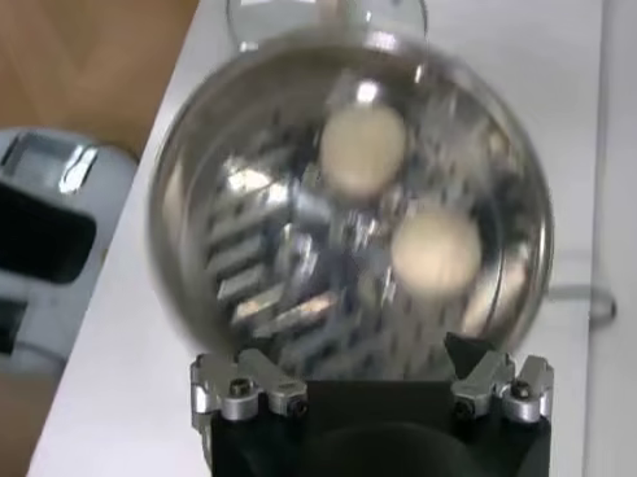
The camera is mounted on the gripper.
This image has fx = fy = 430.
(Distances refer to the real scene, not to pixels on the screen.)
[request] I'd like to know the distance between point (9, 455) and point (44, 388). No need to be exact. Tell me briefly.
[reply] Point (9, 455) and point (44, 388) are 17cm apart.
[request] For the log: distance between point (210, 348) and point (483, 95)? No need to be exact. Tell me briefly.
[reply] Taking depth into account, point (210, 348) and point (483, 95) are 29cm apart.
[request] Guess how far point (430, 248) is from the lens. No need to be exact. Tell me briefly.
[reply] The estimated depth of point (430, 248) from the camera is 33cm.
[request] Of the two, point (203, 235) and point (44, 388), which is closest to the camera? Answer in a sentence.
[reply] Of point (203, 235) and point (44, 388), the shallower in depth is point (203, 235).
